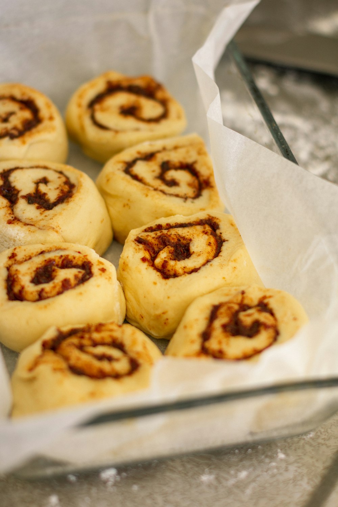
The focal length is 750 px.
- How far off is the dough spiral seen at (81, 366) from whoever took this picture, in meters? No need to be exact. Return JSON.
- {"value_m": 0.33}
